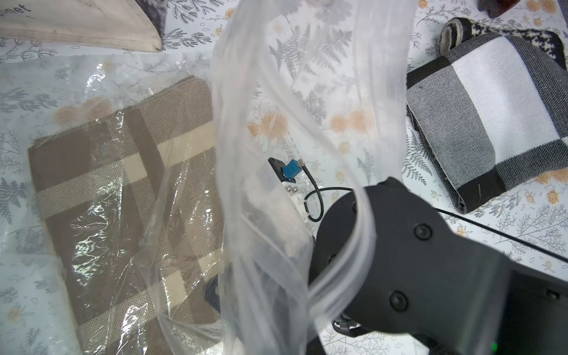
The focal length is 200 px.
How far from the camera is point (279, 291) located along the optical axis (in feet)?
0.27

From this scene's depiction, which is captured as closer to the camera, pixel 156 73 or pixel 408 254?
pixel 408 254

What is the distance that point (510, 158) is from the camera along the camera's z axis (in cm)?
30.0

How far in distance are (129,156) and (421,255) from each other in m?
0.35

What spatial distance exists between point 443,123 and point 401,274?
33.0 centimetres

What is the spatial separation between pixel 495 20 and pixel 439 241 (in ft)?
1.91

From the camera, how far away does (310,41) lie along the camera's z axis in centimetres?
33.7

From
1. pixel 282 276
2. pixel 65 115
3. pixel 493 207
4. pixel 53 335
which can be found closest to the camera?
pixel 282 276

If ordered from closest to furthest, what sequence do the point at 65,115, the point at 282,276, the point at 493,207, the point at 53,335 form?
the point at 282,276 < the point at 53,335 < the point at 65,115 < the point at 493,207

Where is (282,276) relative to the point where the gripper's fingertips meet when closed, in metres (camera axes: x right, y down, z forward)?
(-0.003, 0.004, 0.020)

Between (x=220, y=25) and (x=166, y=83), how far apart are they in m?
0.13

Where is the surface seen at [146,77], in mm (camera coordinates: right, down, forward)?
(-218, -143, 309)

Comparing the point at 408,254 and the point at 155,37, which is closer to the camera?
the point at 408,254

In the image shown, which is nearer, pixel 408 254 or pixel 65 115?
pixel 408 254

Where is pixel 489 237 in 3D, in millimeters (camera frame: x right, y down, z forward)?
(321, 91, 316)

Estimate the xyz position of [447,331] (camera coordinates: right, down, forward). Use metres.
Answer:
(0.052, 0.047, 0.065)

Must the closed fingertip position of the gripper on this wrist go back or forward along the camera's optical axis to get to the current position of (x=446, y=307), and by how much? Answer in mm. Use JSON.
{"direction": "back", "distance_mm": 28}

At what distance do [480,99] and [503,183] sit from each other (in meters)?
0.13

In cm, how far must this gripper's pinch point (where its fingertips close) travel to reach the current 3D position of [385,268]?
4.5

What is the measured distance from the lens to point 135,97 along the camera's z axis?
0.30 meters

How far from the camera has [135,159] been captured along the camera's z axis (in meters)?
0.28

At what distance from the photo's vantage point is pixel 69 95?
29.2 cm

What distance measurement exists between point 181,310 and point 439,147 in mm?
428

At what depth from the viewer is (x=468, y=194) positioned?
11.89 inches

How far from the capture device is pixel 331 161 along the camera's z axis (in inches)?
12.41

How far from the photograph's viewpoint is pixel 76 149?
0.28m

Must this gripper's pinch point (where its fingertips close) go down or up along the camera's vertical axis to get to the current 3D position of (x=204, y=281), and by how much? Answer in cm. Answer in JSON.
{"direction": "down", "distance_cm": 7.7}
